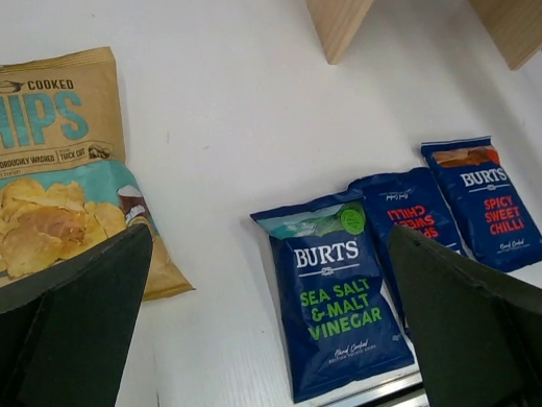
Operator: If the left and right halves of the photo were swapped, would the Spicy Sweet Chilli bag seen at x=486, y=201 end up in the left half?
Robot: yes
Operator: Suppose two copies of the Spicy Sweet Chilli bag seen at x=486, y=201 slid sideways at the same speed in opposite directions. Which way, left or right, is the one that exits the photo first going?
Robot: right
